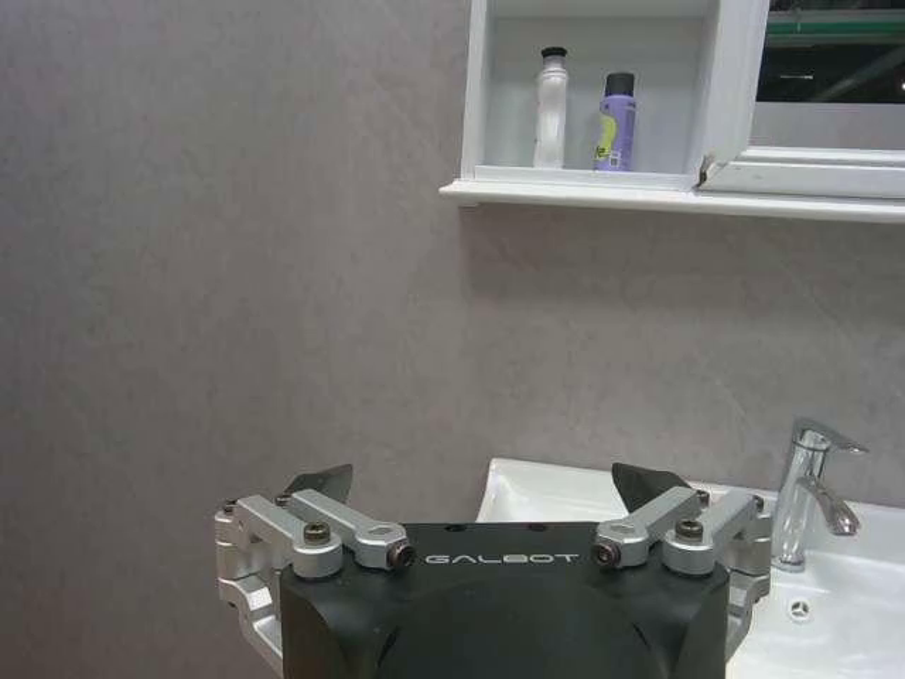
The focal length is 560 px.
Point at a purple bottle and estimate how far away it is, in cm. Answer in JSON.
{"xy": [617, 105], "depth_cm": 66.6}
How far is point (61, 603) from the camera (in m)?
1.015
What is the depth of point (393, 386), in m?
0.839
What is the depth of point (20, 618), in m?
1.039
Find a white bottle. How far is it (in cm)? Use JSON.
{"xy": [555, 78], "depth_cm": 67.0}
